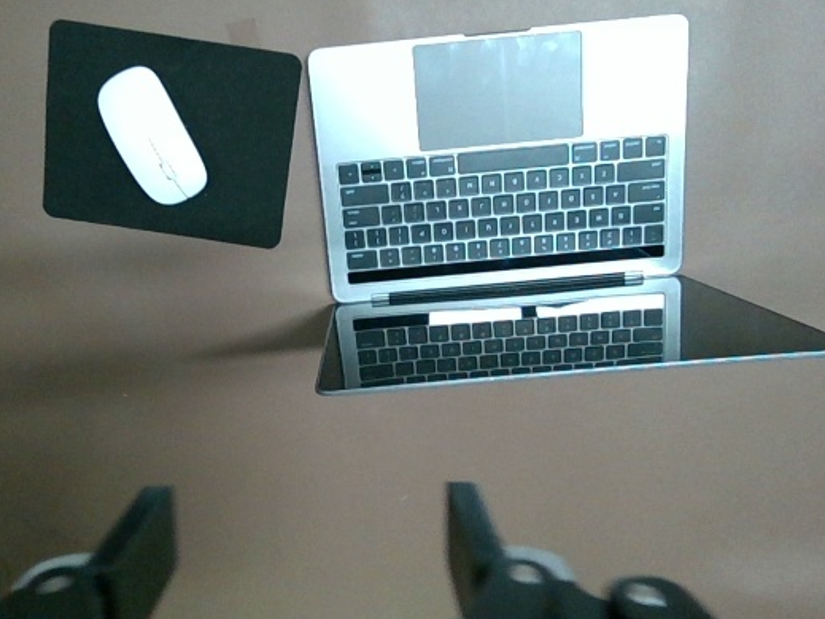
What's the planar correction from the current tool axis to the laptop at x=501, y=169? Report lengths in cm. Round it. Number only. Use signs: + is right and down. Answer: [14, -12]
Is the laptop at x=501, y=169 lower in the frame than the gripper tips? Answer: no
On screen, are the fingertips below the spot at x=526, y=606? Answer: no
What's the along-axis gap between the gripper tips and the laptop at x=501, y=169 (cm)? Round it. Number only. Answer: 36
